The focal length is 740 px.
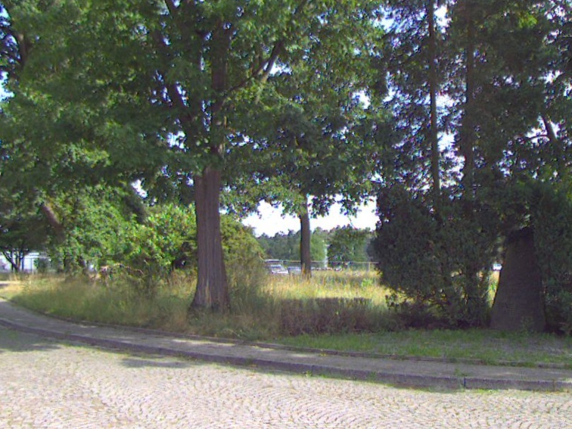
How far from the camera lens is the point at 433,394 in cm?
884

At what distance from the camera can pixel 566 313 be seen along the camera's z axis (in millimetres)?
15032

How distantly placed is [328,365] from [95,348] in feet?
13.8

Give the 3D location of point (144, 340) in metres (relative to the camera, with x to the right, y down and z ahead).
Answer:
(-2.67, 2.28, 13.97)

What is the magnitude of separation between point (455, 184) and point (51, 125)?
8.64m

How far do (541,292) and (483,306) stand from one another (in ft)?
13.9

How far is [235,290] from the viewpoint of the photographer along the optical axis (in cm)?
1875

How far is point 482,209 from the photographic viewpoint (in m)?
16.9

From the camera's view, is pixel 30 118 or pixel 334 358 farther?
pixel 30 118

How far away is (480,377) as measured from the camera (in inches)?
415

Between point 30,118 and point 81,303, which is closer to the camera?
point 30,118

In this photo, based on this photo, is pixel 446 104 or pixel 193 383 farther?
pixel 446 104

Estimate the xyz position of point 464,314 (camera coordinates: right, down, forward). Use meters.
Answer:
(4.07, 2.19, 16.83)

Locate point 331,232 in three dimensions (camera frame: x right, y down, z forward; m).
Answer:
(2.75, 1.05, 44.35)

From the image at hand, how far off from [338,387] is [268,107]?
784 cm

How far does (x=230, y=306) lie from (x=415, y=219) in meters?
4.72

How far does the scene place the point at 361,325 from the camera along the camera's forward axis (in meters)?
15.4

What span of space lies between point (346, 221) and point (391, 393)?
118 ft

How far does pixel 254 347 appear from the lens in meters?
12.6

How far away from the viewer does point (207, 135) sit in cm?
1517

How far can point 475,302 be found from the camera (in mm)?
16828

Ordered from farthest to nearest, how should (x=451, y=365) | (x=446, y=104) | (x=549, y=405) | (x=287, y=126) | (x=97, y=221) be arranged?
(x=97, y=221) > (x=446, y=104) > (x=287, y=126) > (x=451, y=365) > (x=549, y=405)

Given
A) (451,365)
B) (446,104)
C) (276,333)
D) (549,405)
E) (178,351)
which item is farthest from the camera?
(446,104)
